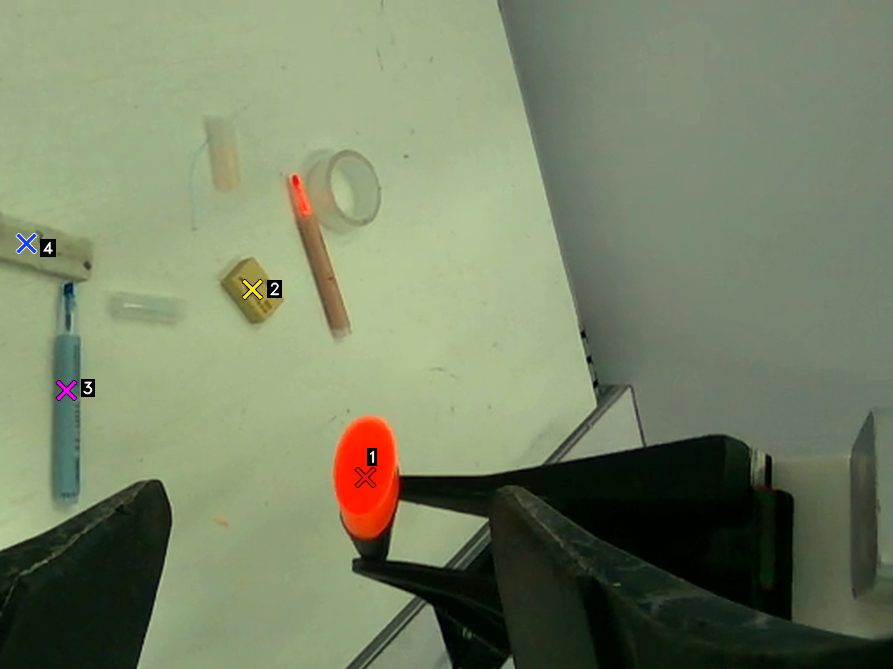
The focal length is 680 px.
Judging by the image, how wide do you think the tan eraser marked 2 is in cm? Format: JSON {"value_cm": 2.5}
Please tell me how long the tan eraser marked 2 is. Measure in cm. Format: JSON {"value_cm": 3.6}
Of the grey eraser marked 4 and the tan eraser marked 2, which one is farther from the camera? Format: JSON {"value": "tan eraser"}
